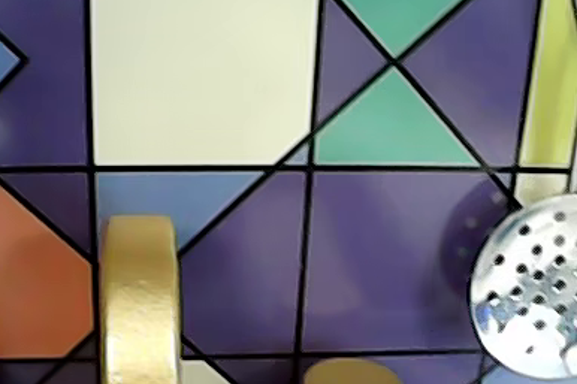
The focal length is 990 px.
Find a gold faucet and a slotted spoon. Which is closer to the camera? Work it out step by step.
Gold faucet: at (141, 317), depth ≈ 19.3 cm
Slotted spoon: at (559, 289), depth ≈ 25.5 cm
Comparison: 19.3 < 25.5
Closer to the camera: gold faucet
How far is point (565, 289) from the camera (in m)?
0.255
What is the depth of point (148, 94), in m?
0.241
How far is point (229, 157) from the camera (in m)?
0.251
